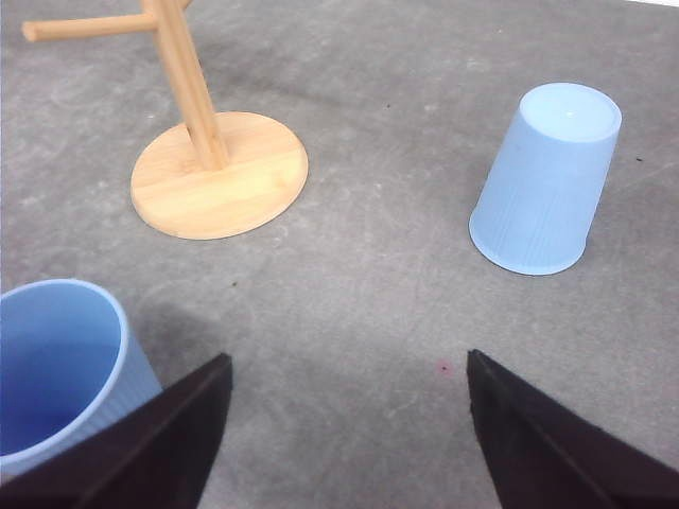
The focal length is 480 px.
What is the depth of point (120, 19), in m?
0.29
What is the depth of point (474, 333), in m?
0.32
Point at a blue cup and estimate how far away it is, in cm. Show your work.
Pixel: (532, 217)
Endpoints: (515, 270), (577, 84)
Size in the image = √((577 − 515)² + (270 − 84)²) = 196 px
True size ≈ 12.7 cm
Distance from the camera = focal length × true size / size in the image = 480 × 12.7 / 196 = 31.1 cm
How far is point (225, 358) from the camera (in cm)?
12.6
